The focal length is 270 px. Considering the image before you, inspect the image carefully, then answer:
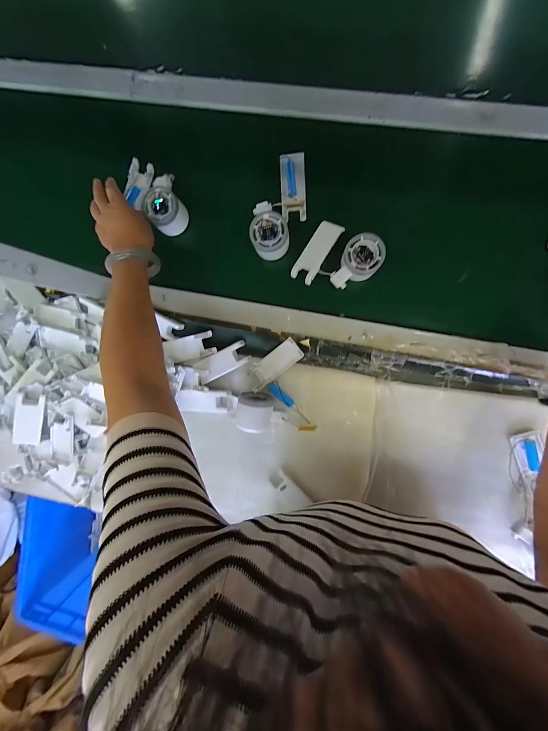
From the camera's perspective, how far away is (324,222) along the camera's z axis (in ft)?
1.43

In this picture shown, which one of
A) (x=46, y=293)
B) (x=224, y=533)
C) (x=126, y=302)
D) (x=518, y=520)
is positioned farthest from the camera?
(x=46, y=293)

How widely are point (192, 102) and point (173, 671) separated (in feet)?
2.19

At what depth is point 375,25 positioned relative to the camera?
52.4 cm

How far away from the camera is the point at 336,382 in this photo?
1.511 ft

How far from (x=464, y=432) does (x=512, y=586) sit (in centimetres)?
24.0

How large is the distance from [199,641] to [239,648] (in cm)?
2.4

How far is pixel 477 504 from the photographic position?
46.3cm

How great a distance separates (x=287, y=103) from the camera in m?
0.44

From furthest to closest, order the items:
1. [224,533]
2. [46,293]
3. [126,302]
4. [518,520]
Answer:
1. [46,293]
2. [518,520]
3. [126,302]
4. [224,533]

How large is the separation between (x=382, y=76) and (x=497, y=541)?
91.0 cm

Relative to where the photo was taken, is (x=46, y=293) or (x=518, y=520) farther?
(x=46, y=293)

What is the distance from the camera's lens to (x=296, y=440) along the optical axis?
0.47 meters

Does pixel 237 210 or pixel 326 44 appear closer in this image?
pixel 237 210

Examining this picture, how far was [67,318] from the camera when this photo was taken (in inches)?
18.62

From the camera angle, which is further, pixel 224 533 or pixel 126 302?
pixel 126 302

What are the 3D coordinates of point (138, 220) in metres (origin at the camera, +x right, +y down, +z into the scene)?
(-0.204, -0.218, 0.406)

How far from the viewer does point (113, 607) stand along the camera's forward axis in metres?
0.15

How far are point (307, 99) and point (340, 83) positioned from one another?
0.805 ft

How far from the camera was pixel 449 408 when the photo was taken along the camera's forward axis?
0.44 meters

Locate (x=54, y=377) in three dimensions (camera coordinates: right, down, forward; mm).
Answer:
(-388, 20, 476)

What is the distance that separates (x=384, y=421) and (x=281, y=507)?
0.750 feet

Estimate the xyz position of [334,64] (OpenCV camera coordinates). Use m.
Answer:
(0.127, -0.631, 0.566)
